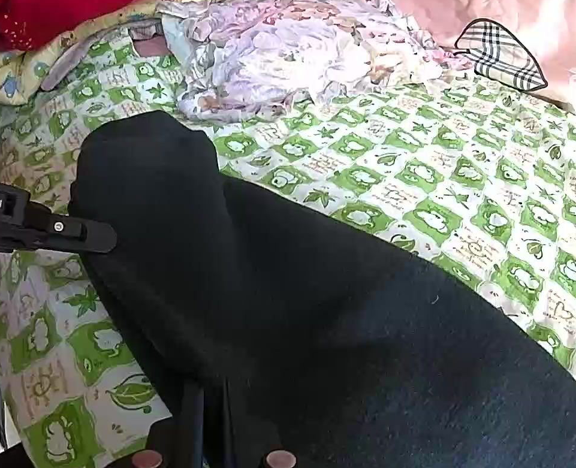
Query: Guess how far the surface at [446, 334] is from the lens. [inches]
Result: About 5.9 in
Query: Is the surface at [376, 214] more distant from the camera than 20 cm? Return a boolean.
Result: True
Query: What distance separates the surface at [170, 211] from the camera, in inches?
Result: About 8.7 in
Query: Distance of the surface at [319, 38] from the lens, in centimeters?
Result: About 47.0 cm
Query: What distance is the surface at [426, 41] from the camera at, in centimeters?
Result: About 56.1 cm
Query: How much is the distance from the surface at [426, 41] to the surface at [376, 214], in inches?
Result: About 18.7 in
